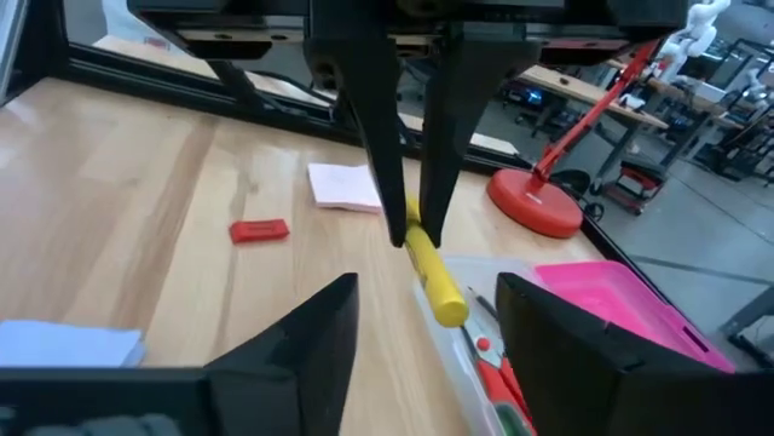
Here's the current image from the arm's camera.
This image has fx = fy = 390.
In a left-right flipped copy of this image, is the gripper to the left or right of the red eraser?
(a) right
(b) left
-> (b) left
Rotate the picture 90 degrees anticlockwise: which edge, top or bottom, is the red eraser now closer to?
(a) bottom
(b) top
-> (a) bottom
